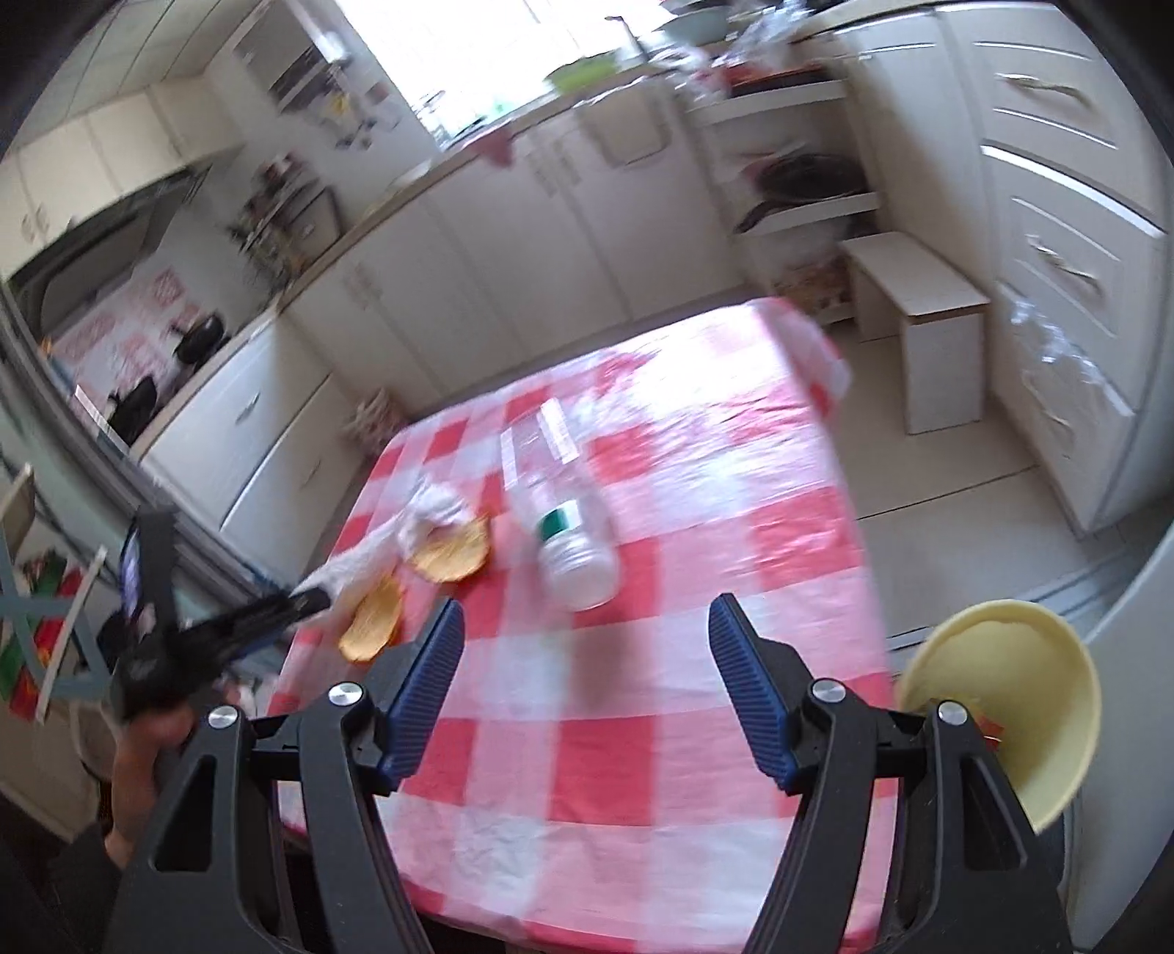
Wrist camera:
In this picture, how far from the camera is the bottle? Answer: About 10.5 inches
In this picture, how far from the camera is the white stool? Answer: About 21.9 inches
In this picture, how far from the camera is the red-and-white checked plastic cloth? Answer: About 7.0 inches
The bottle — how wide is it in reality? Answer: About 2.0 inches
